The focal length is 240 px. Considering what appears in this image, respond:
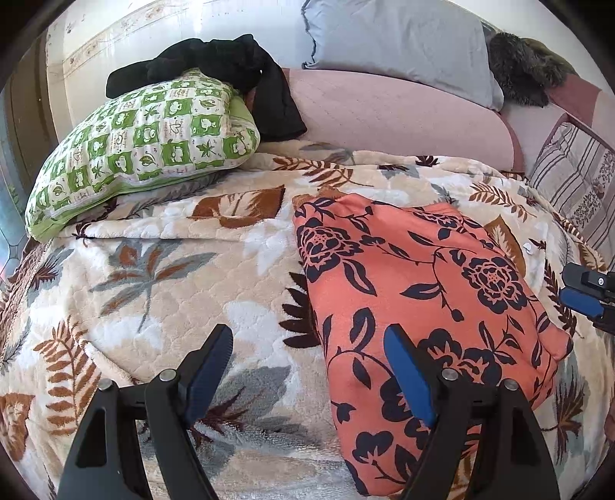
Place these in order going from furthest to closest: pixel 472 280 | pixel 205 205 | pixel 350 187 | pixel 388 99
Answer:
1. pixel 388 99
2. pixel 350 187
3. pixel 205 205
4. pixel 472 280

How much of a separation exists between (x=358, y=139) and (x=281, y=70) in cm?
22.8

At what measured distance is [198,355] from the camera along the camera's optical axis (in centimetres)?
8.2

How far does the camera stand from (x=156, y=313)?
0.631 feet

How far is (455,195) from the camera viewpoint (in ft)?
1.19

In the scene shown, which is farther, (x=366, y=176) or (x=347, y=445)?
(x=366, y=176)

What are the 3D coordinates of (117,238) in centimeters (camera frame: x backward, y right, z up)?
(-26.0, -27.6, 3.7)

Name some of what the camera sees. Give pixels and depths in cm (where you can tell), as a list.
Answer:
- pink bolster (384, 115): 39.5 cm
- grey pillow (400, 46)
- black cloth (231, 77): 35.1 cm
- folded garment (423, 315): 13.9 cm
- green checked pillow (142, 146): 25.1 cm

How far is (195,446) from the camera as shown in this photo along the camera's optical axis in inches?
4.62

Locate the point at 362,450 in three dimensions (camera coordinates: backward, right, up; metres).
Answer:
(-0.095, 0.030, -0.100)

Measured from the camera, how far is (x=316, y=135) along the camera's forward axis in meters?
0.41

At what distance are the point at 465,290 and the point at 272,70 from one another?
1.665 feet

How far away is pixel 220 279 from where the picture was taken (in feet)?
0.75

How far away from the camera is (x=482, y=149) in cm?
41.9

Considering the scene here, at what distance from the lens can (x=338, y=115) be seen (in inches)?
15.41

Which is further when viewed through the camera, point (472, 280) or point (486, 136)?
point (486, 136)

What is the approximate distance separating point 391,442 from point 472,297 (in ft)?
0.41

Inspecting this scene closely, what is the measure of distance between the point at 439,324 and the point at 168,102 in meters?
0.43
